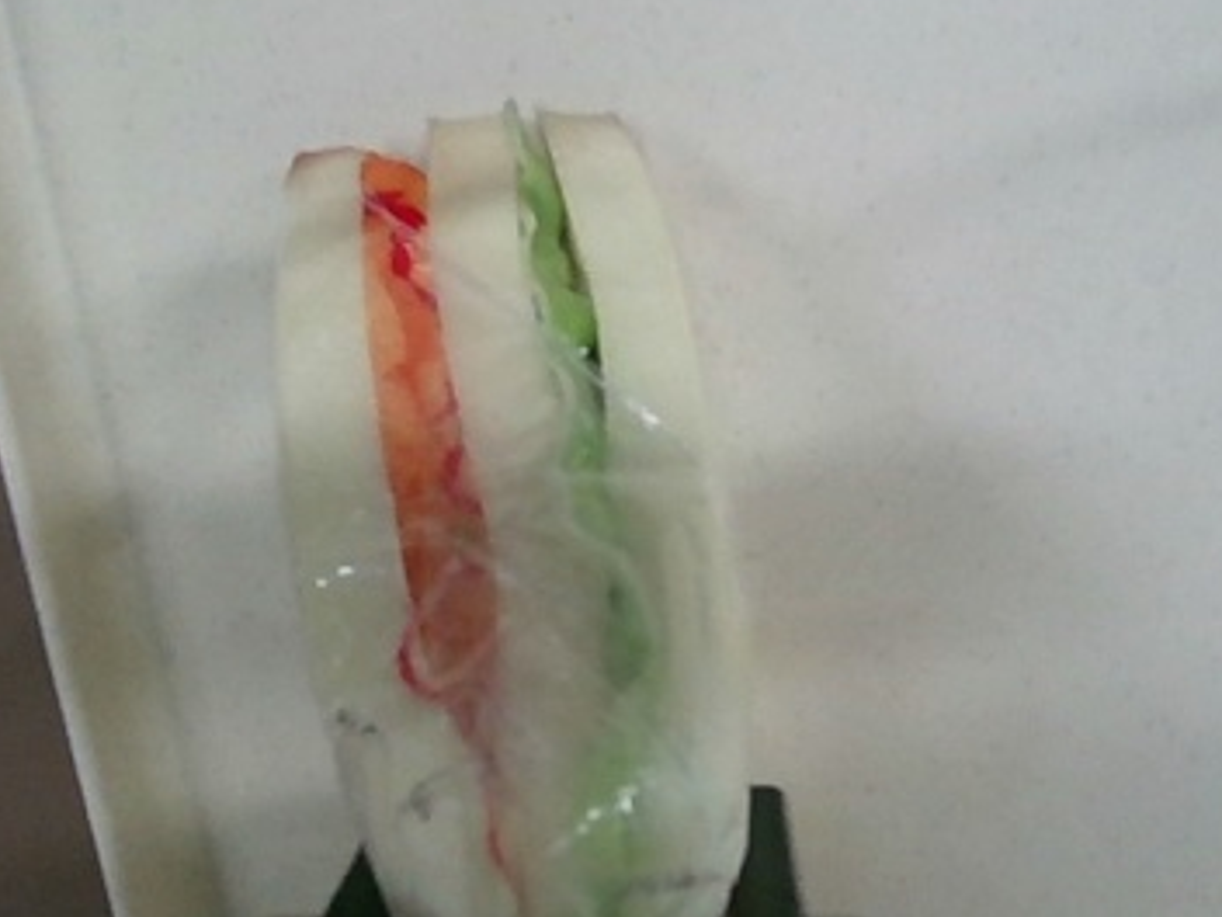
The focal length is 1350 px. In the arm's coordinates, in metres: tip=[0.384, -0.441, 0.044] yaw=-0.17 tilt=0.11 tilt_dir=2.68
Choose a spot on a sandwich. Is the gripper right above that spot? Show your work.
Sandwich: pixel (505, 616)
Where the gripper would land: (593, 852)
Offset right in the image ≈ -0.002 m
Offset up in the image ≈ 0.038 m
Image right, in the arm's axes = (cos(yaw), sin(yaw)) = (cos(-0.17), sin(-0.17)) = (0.986, -0.169)
Image up, in the arm's axes = (-sin(yaw), cos(yaw)) = (0.169, 0.986)
Move = offset right × image right + offset up × image up = -0.002 × (0.986, -0.169) + 0.038 × (0.169, 0.986) = (0.004, 0.038) m
New position = tip + move = (0.384, -0.441) + (0.004, 0.038) = (0.388, -0.403) m
Distance to move = √(0.004² + 0.038²) = 0.038 m
Lined up (within 0.02 m)? 0.038 ≥ 0.02, so no
